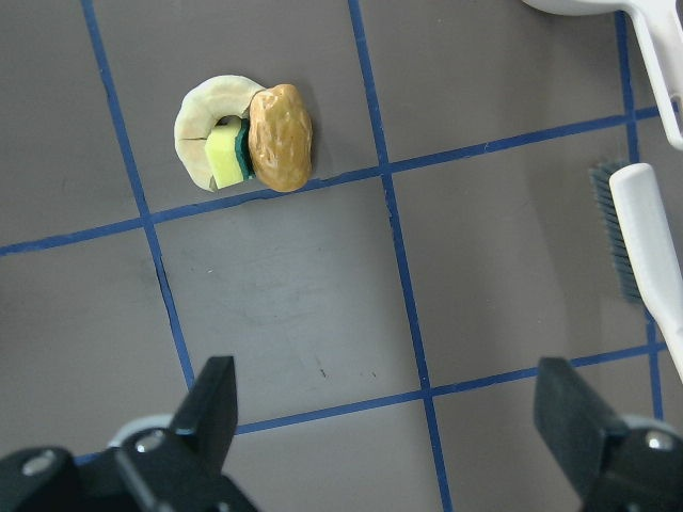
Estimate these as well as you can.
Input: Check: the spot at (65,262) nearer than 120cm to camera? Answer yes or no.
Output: Yes.
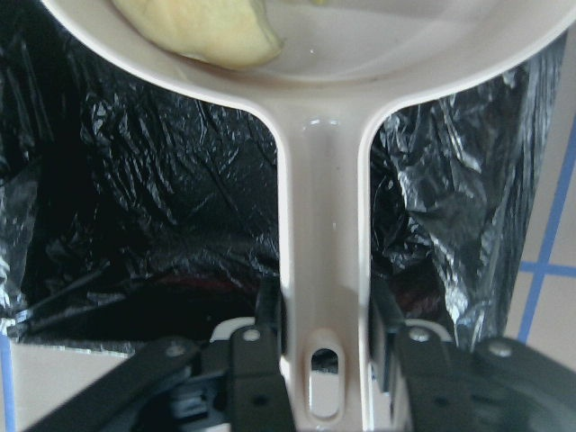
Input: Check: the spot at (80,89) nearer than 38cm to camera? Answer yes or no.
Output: Yes.
